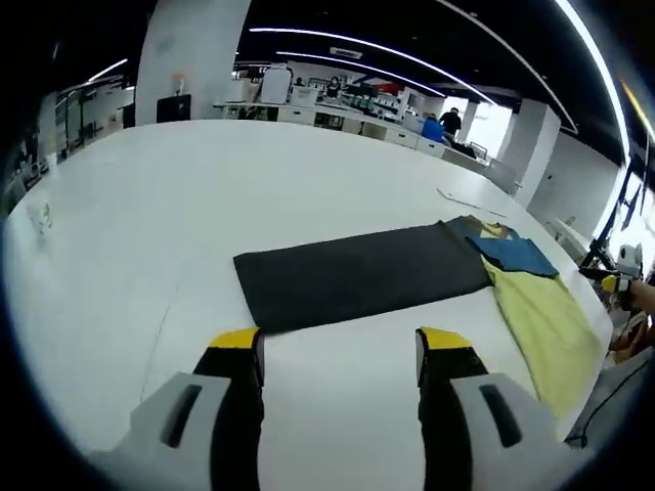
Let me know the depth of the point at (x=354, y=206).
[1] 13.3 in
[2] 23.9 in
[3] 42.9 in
1
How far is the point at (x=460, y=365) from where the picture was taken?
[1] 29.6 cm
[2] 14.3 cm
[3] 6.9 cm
3
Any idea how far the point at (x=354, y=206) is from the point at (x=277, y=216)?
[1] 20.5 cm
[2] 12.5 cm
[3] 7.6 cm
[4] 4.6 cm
2
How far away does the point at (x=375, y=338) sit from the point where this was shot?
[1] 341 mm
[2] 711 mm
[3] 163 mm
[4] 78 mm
3
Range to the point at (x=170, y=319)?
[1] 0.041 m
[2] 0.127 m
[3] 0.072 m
2
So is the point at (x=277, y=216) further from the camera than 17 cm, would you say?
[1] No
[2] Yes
2
